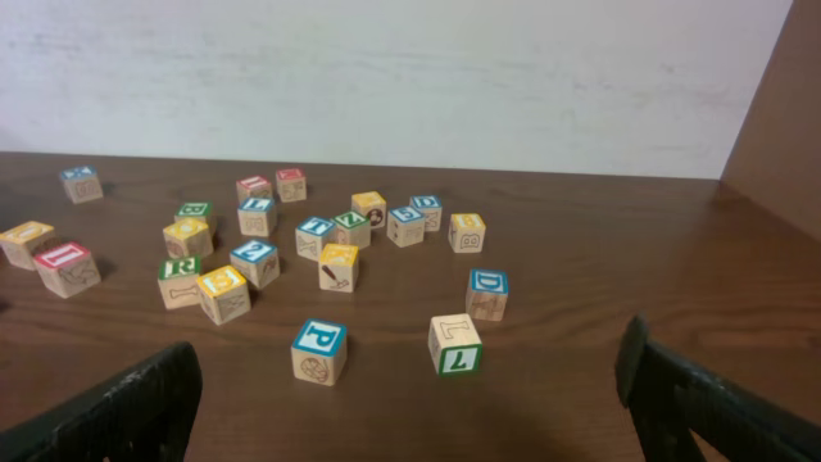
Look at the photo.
Euclidean distance to the yellow-faced cube near x=223, y=284 from fingertips: 10.5 inches
